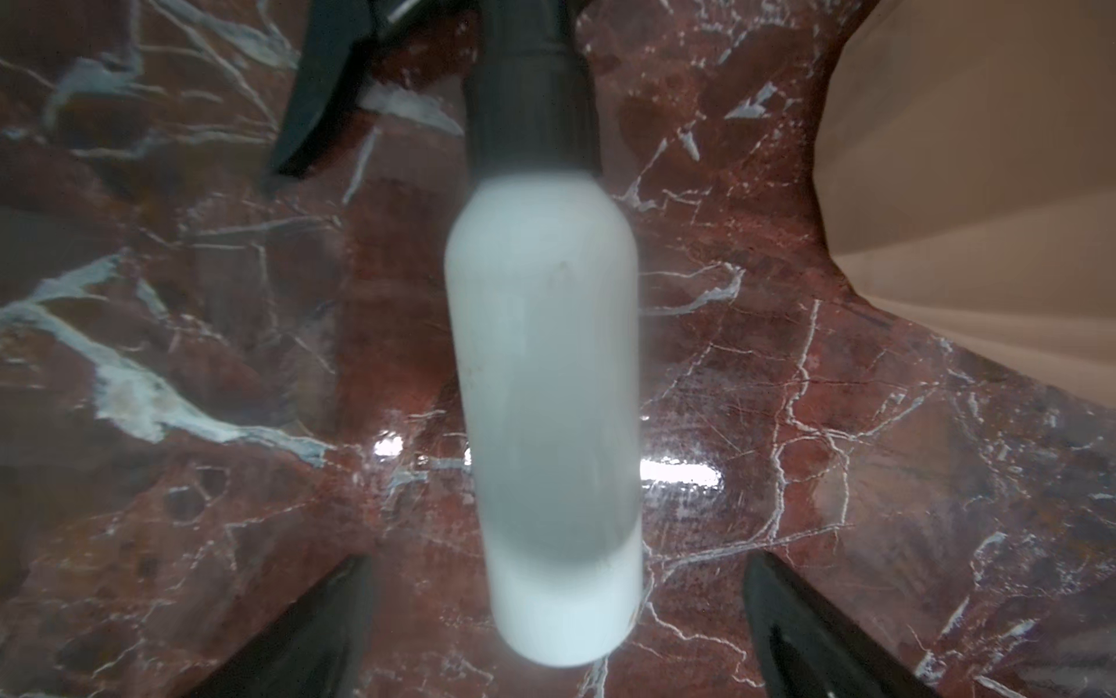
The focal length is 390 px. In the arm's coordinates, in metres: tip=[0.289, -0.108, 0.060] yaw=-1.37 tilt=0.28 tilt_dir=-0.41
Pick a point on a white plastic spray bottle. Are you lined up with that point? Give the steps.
White plastic spray bottle: at (544, 394)
Spot straight below the gripper: (557, 565)
Gap right in the image: about -0.003 m
Gap up in the image: about 0.041 m
Image right, in the arm's axes = (cos(yaw), sin(yaw)) = (cos(-1.37), sin(-1.37)) = (0.199, -0.980)
Image up, in the arm's axes = (-sin(yaw), cos(yaw)) = (0.980, 0.199)
Move = gap right * image right + gap up * image up = -0.003 * (0.199, -0.980) + 0.041 * (0.980, 0.199) = (0.040, 0.011) m
Goal = tip + move = (0.289, -0.108) + (0.040, 0.011) = (0.329, -0.097) m
Distance to move = sqrt(0.040^2 + 0.011^2) = 0.041 m
Lined up (within 0.02 m)? 0.041 >= 0.02, so no
